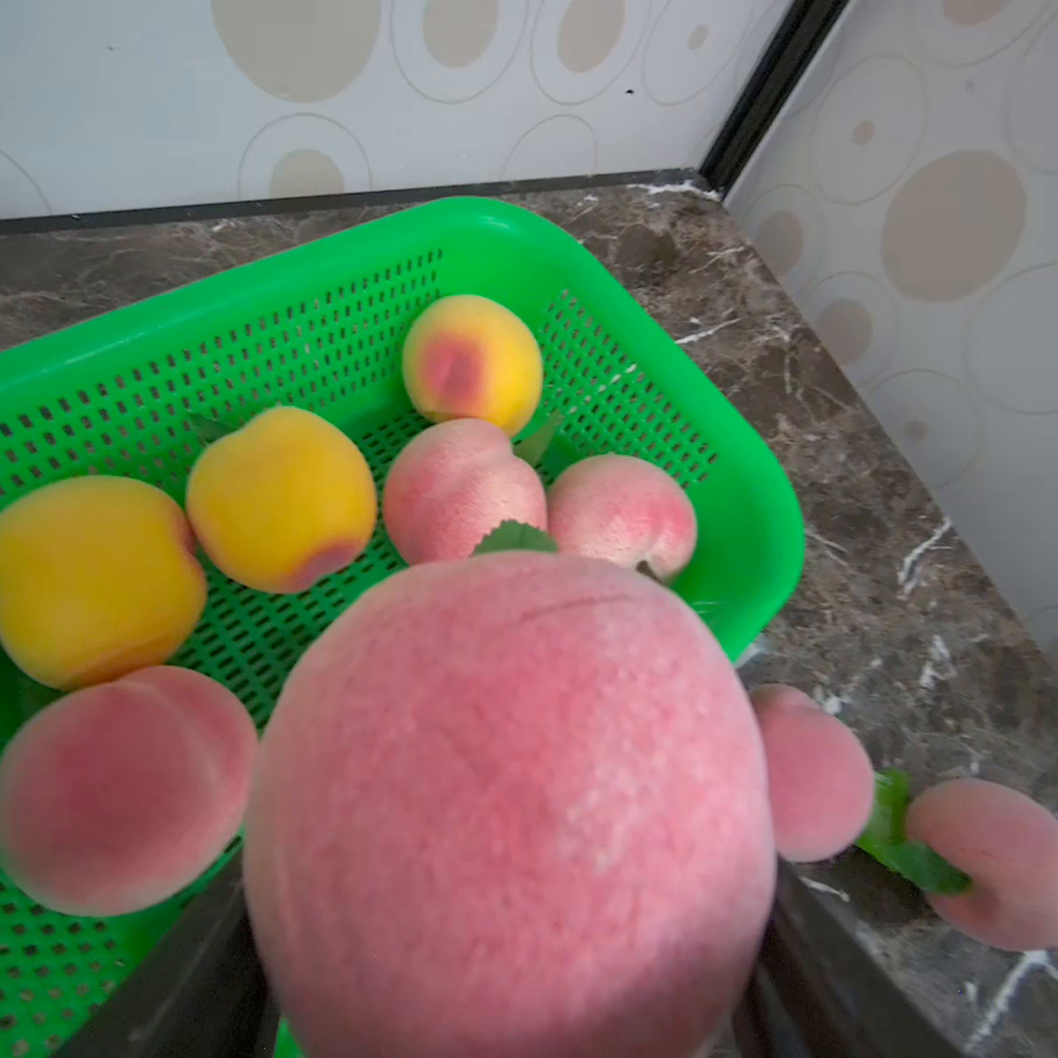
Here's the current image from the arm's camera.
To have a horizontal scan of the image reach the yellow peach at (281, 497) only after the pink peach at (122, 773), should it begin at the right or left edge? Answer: left
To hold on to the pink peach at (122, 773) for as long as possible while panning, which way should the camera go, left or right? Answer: left
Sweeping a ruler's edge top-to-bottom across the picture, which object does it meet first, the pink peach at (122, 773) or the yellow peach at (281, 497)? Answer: the yellow peach
